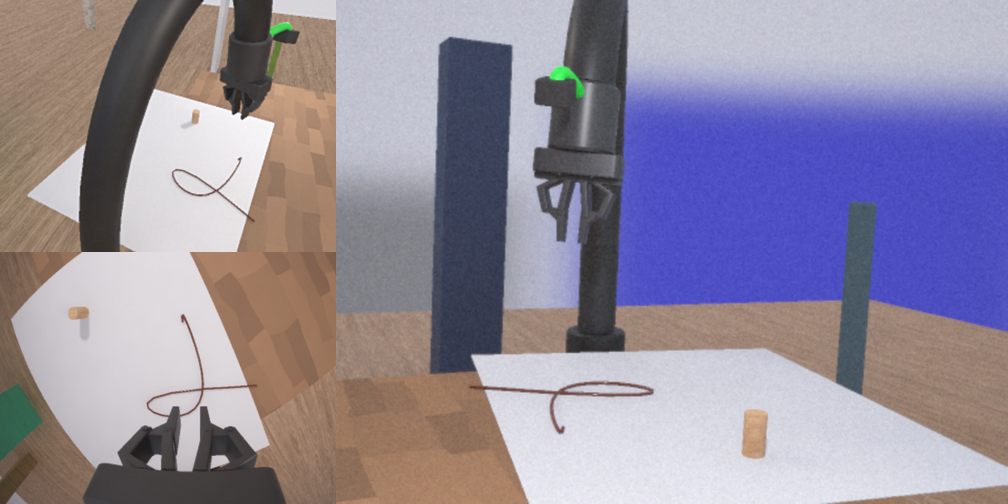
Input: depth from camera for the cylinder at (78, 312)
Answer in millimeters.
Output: 279 mm
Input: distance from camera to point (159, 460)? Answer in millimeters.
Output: 413 mm
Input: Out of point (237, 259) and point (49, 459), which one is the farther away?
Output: Point (49, 459)
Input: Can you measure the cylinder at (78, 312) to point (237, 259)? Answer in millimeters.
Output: 285 mm
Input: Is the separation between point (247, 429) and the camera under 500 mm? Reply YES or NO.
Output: YES
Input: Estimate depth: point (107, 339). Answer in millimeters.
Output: 327 mm
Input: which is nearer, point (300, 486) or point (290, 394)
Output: Point (290, 394)
